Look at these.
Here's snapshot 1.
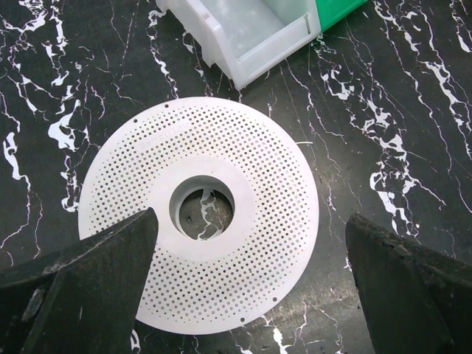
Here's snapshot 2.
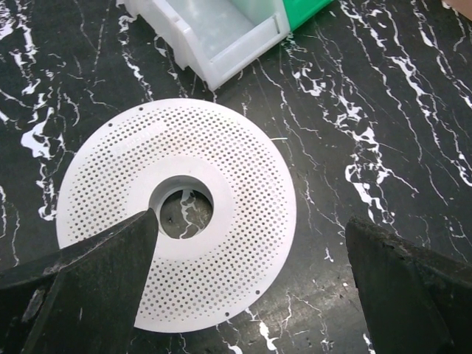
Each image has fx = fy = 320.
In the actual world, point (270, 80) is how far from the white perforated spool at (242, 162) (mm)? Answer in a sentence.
In the real scene, point (270, 80) and the white perforated spool at (242, 162) are separated by 146 millimeters, point to point.
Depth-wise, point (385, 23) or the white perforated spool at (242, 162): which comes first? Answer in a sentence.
In the depth comparison of point (385, 23) and the white perforated spool at (242, 162), the closer one is the white perforated spool at (242, 162).
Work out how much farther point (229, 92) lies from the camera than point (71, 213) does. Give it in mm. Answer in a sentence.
Taking point (71, 213) as the reference, point (229, 92) is farther away by 110 millimeters.
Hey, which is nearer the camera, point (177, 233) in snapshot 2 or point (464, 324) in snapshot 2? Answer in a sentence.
In the depth comparison of point (177, 233) in snapshot 2 and point (464, 324) in snapshot 2, the closer one is point (464, 324) in snapshot 2.
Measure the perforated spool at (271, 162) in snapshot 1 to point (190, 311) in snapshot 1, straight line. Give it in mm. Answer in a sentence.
The perforated spool at (271, 162) in snapshot 1 and point (190, 311) in snapshot 1 are 138 millimeters apart.
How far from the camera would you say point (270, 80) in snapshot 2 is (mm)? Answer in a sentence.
The camera's distance to point (270, 80) in snapshot 2 comes out to 382 millimeters.
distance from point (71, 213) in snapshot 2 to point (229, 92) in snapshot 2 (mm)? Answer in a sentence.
The Euclidean distance from point (71, 213) in snapshot 2 to point (229, 92) in snapshot 2 measures 210 millimeters.
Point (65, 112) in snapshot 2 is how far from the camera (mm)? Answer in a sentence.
In camera coordinates, point (65, 112) in snapshot 2 has a depth of 354 millimeters.
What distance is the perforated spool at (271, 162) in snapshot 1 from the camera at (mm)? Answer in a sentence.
The distance between the lens and the perforated spool at (271, 162) in snapshot 1 is 279 millimeters.
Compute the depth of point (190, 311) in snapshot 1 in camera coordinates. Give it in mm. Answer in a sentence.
The z-distance from the camera to point (190, 311) in snapshot 1 is 249 millimeters.
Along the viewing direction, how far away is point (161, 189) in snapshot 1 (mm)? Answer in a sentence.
The camera sees point (161, 189) in snapshot 1 at a depth of 270 millimeters.
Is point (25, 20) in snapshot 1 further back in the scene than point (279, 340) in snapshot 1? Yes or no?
yes
